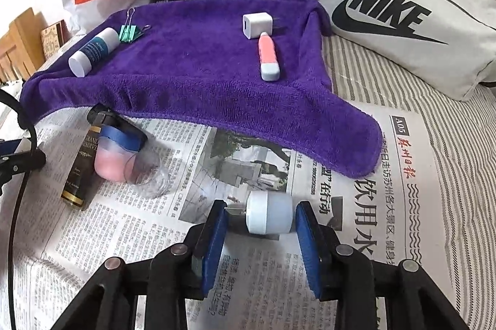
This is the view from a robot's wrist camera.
The Nike bag and the green binder clip: which is further from the camera?
green binder clip
Compare the depth of the pink blue-capped jar at (116,154) and the white charger cube; which is closer to the camera?
pink blue-capped jar
Could you tell me the width of the small white-and-grey jar at (270,212), in centimeters? Digits only.
2.5
In terms of depth, which comes first from the camera: the pink-and-white pen-like stick or the small white-and-grey jar at (270,212)?
small white-and-grey jar
How far is the black-gold bottle at (83,165) from me, looking through this camera, in centimeters? Digits only.
12.5
